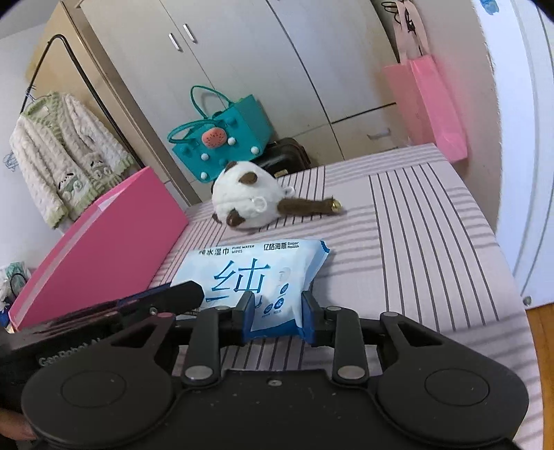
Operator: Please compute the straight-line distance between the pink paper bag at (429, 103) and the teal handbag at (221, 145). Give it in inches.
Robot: 26.0 inches
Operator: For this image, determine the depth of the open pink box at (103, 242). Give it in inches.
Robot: 9.9 inches
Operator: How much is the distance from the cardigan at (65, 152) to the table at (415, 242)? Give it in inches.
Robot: 53.4 inches
